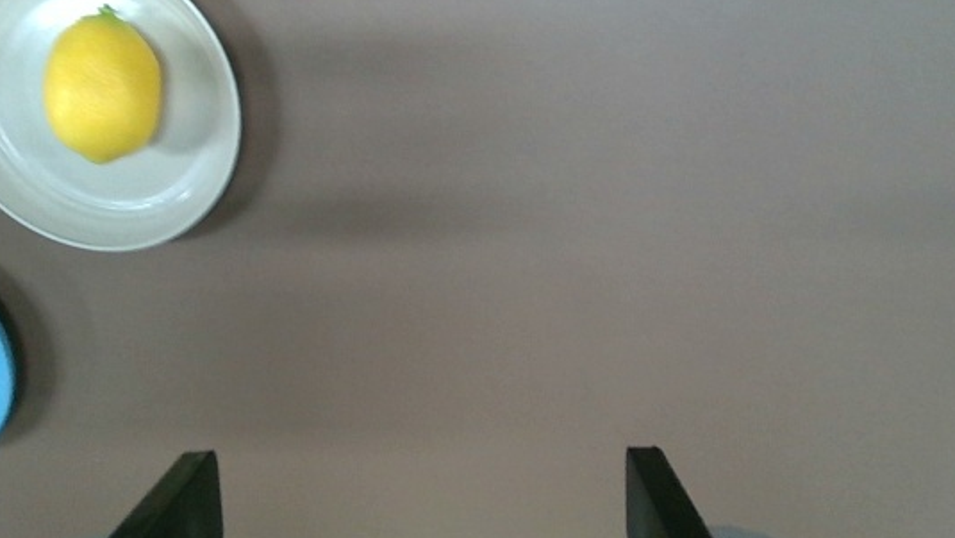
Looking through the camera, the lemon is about 0.388 metres away.
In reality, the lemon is 0.067 metres wide.
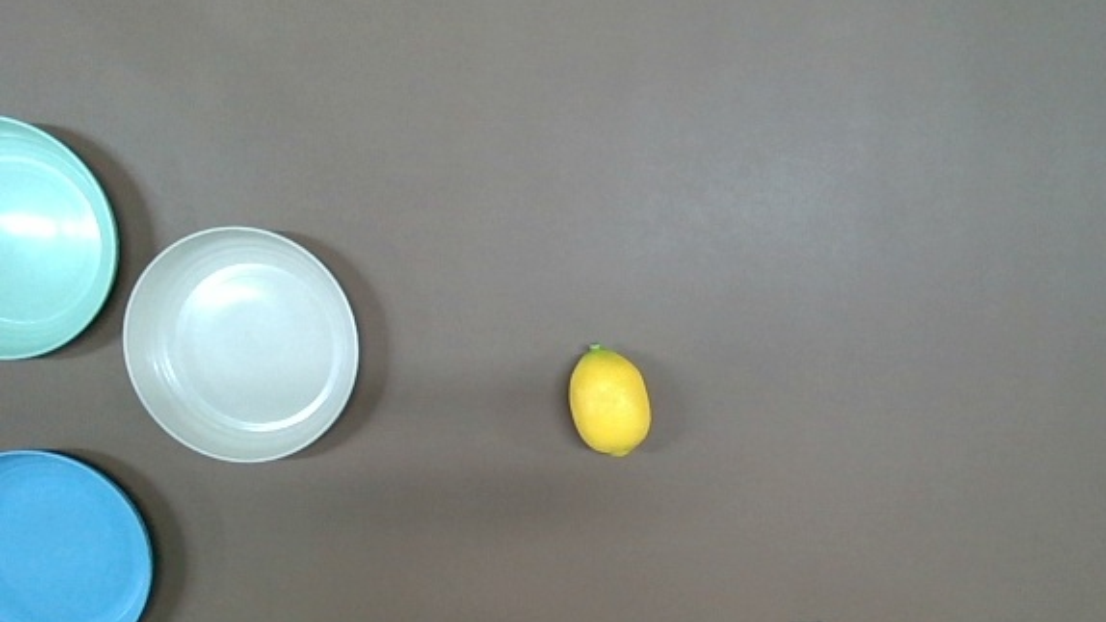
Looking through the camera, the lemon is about 0.582 metres away.
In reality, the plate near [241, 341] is 0.195 metres wide.
